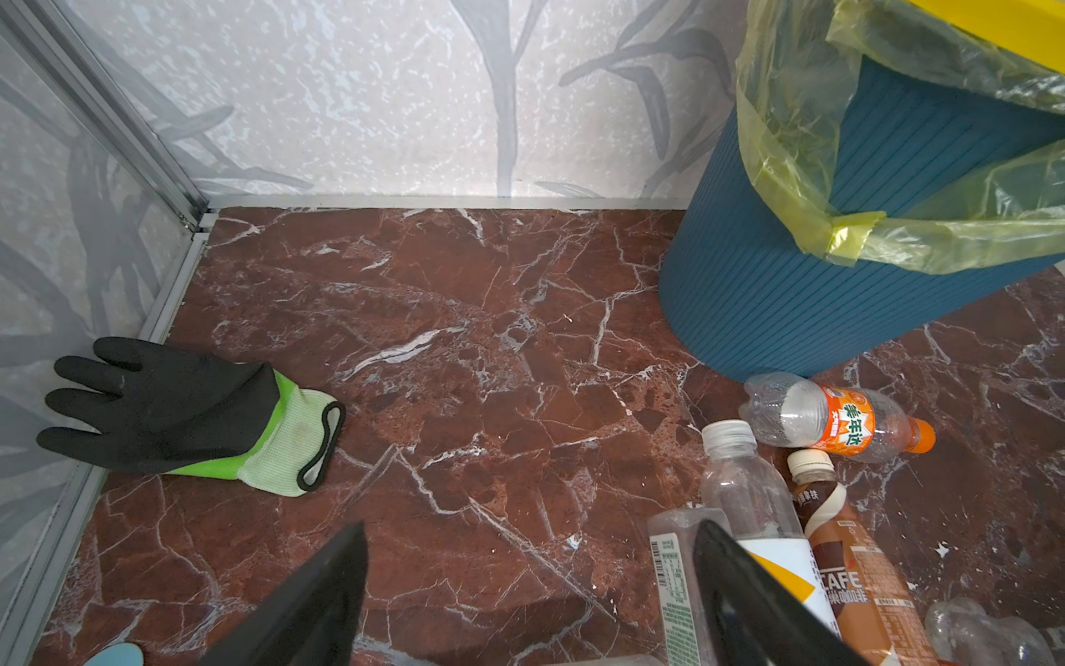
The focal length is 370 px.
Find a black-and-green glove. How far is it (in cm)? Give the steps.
Location: (197, 414)
Edges: (182, 474), (203, 354)
Apparent size = sqrt((203 - 182)^2 + (474 - 354)^2) = 122 px
True size: about 9.7 cm
Depth = focal length * true size / apparent size = 370 * 9.7 / 122 = 29.4 cm
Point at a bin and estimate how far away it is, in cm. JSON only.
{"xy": [763, 308], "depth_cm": 30.3}
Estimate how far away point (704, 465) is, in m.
0.346
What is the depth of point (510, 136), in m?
0.450
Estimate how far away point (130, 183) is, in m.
0.401
